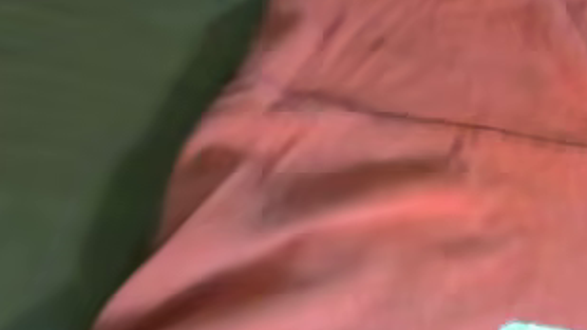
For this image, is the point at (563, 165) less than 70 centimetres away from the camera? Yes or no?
Yes
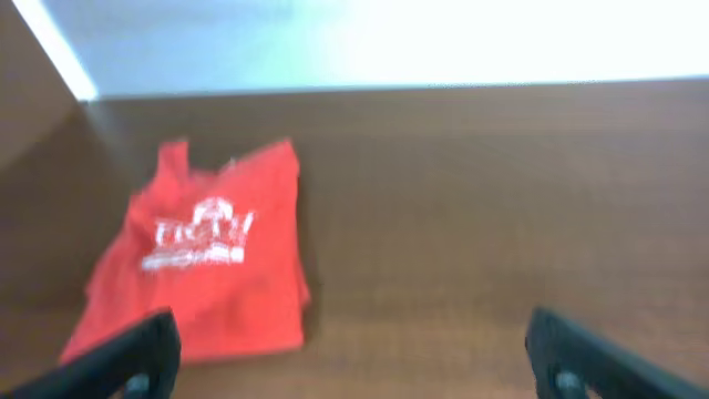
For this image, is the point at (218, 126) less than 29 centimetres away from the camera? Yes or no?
No
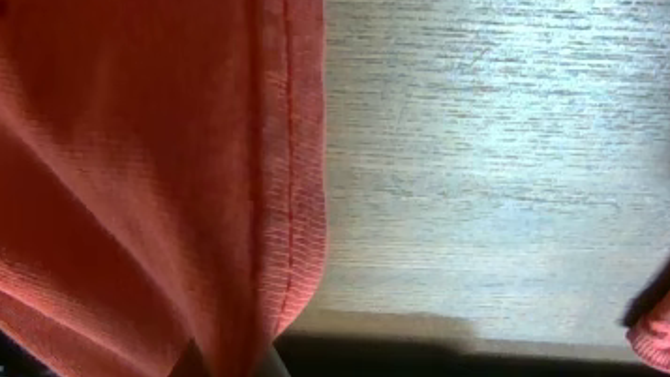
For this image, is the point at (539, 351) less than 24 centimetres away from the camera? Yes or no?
No
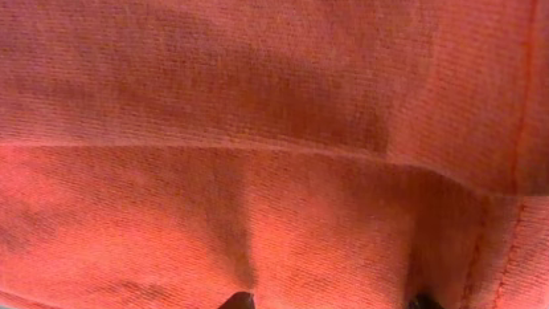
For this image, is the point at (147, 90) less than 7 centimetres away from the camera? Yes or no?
No
